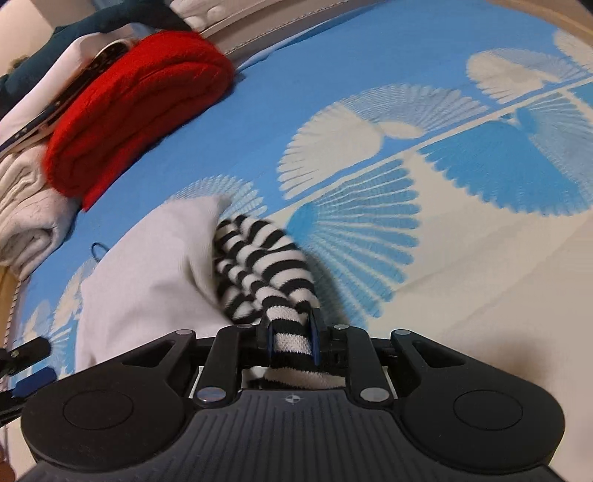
Question: Does the camera see the spot at (x=510, y=227) from a shorter distance than the spot at (x=313, y=208)?
Answer: Yes

Question: Does the camera see the spot at (x=292, y=18) from a shorter distance than the spot at (x=400, y=326)?
Answer: No

Question: Does the camera see the spot at (x=444, y=206) from a shorter distance than the spot at (x=356, y=367)?
Answer: No

